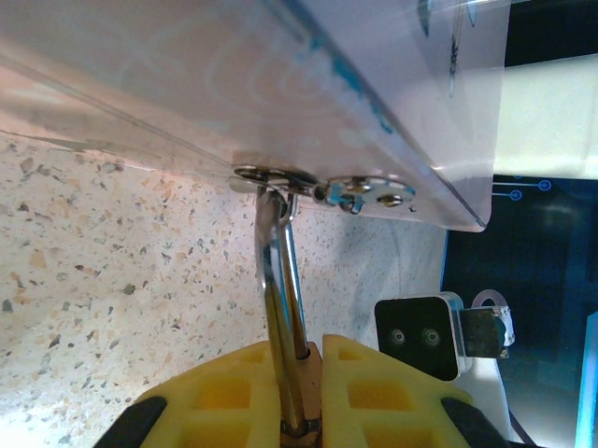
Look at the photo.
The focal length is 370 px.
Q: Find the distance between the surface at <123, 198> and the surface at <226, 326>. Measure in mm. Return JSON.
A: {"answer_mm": 69}
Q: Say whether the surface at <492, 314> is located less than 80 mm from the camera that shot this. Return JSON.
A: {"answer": false}
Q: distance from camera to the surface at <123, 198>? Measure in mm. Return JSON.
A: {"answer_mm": 105}
